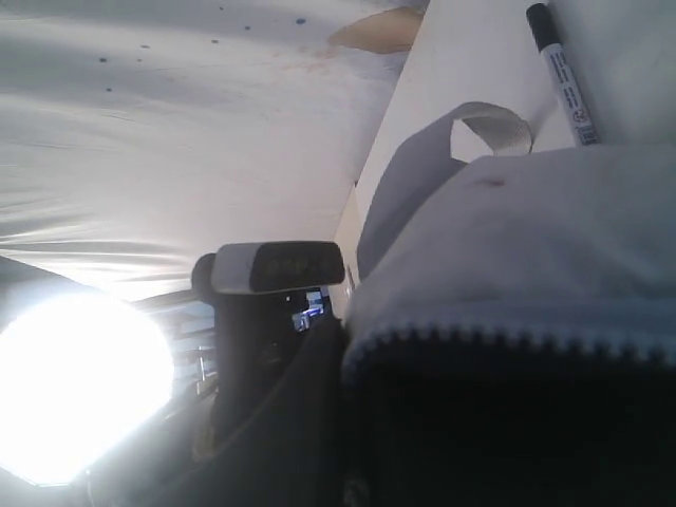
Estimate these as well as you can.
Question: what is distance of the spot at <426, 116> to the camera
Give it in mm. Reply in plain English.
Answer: Roughly 659 mm.

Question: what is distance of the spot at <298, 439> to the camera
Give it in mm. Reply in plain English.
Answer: Roughly 72 mm.

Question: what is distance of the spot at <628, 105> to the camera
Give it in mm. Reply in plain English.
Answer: Roughly 293 mm.

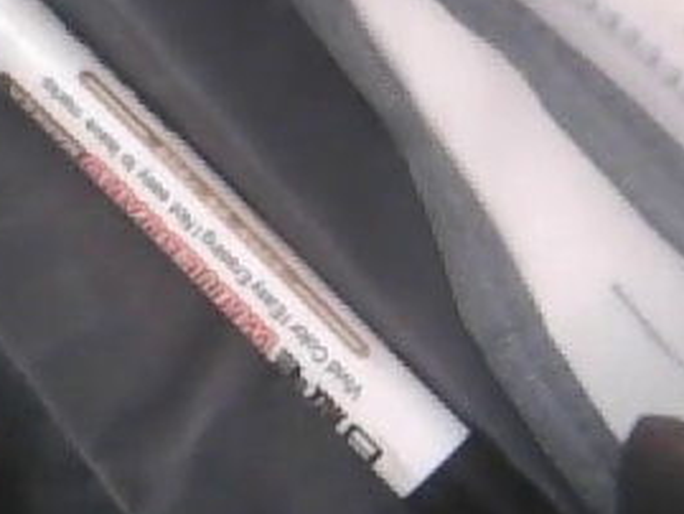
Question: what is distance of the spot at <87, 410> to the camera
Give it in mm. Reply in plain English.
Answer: Roughly 167 mm.

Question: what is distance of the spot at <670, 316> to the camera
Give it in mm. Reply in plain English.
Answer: Roughly 169 mm.

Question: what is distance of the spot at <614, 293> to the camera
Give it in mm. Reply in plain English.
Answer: Roughly 172 mm.

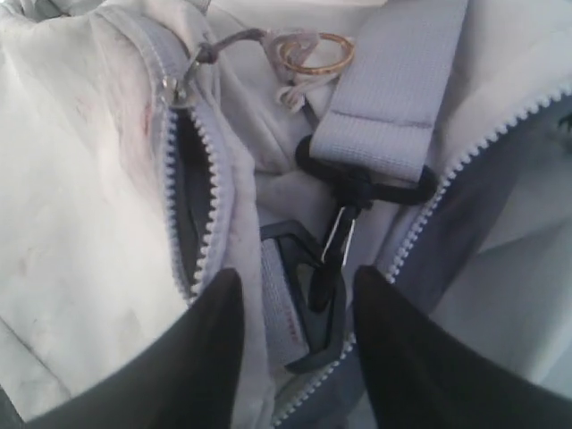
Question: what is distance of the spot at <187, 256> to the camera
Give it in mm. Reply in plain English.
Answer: Roughly 128 mm.

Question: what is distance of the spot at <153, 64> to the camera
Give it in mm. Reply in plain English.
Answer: Roughly 128 mm.

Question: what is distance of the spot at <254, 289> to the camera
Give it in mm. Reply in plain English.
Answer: Roughly 125 mm.

